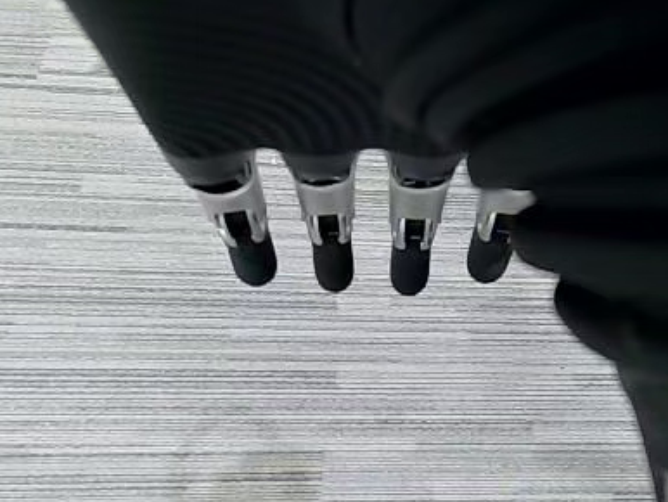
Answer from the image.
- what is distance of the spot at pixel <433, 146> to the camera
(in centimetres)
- 9 centimetres.
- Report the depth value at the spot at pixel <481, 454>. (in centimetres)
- 59 centimetres.
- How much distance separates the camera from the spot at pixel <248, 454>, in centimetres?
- 61 centimetres.
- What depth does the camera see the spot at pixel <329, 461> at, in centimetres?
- 60 centimetres.
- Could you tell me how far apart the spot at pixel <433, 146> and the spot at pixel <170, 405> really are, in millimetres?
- 628 millimetres.
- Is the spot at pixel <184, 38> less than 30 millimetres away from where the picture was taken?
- No.
